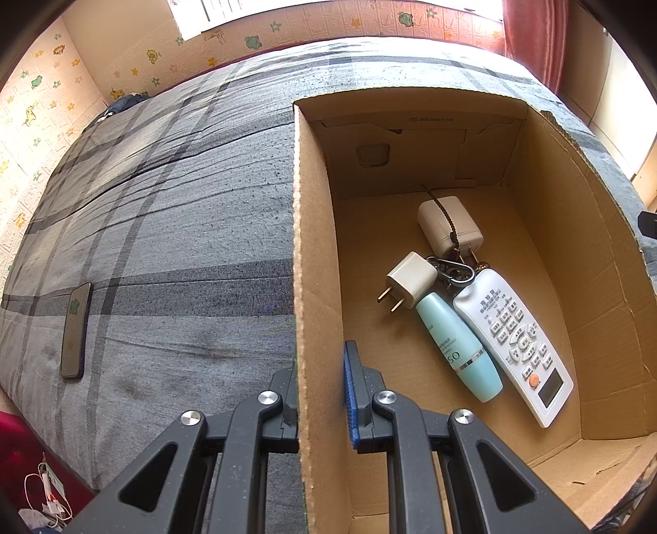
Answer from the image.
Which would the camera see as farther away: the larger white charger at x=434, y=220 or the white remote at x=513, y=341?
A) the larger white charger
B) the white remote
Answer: A
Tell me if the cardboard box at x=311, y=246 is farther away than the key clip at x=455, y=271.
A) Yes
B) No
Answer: B
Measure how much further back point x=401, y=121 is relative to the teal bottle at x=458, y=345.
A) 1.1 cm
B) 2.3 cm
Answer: B
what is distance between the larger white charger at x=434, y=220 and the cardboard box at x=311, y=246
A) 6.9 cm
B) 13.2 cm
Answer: B
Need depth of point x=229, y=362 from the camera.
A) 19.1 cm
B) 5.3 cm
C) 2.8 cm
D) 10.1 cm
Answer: A
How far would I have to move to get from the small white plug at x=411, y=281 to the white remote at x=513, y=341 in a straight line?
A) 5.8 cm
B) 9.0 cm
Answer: B
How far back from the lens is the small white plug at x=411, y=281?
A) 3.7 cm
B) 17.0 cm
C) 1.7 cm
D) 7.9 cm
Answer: B
